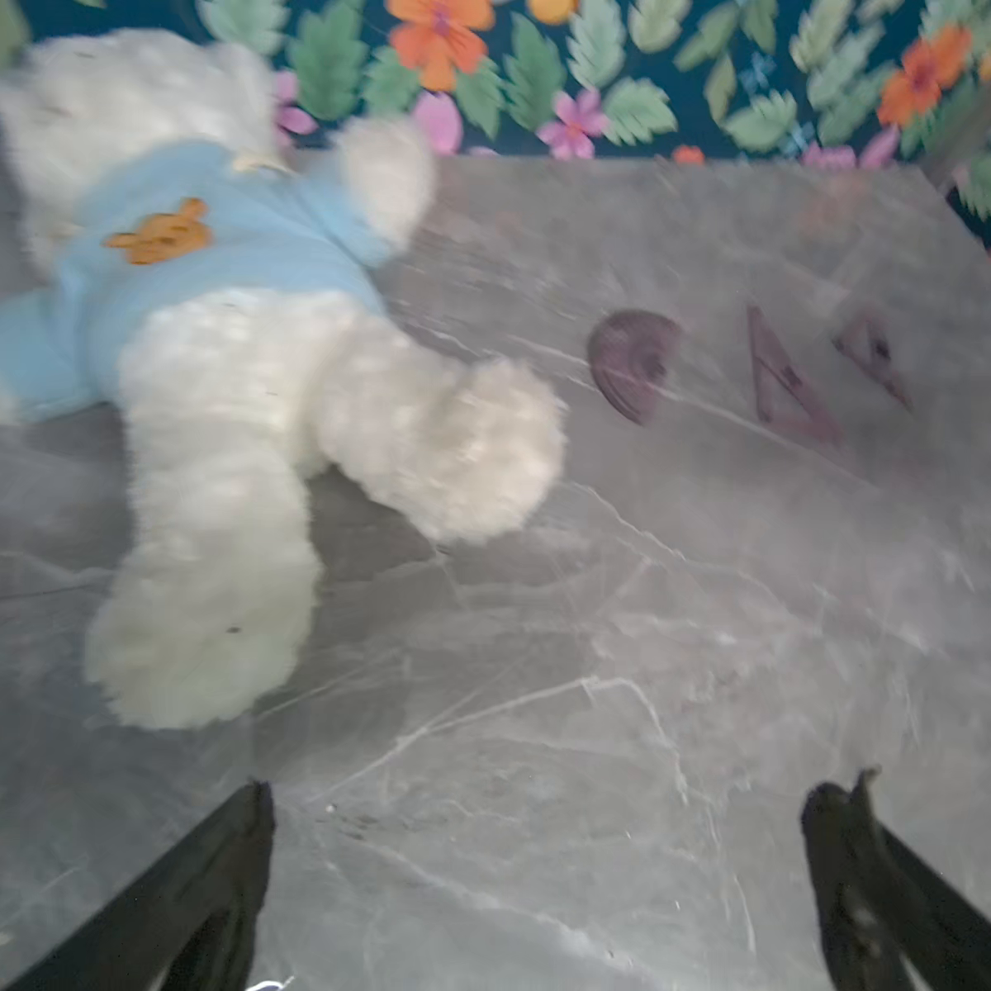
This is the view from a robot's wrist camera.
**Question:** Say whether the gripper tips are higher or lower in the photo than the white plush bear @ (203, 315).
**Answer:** lower

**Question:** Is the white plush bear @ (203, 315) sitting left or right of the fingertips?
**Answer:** left

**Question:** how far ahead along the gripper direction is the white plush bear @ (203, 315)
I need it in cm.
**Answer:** about 16.3 cm

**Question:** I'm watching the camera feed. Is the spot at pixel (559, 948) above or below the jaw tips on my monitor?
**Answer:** below

